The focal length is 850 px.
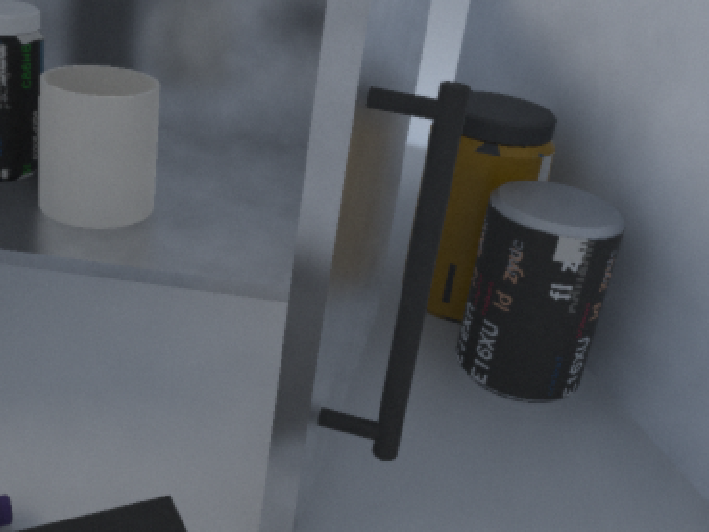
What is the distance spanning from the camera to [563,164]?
1.841 feet

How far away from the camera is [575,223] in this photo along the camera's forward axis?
0.449 meters

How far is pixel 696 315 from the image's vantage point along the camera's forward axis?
17.48 inches

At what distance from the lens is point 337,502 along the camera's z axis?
1.303ft

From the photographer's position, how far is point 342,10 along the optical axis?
0.882 ft

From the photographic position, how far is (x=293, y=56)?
0.769 metres

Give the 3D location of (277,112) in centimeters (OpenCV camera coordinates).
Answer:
(-7.3, -14.5, 79.2)

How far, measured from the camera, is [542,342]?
0.471 meters

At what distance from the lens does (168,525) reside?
27.9cm

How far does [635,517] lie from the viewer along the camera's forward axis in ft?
1.378
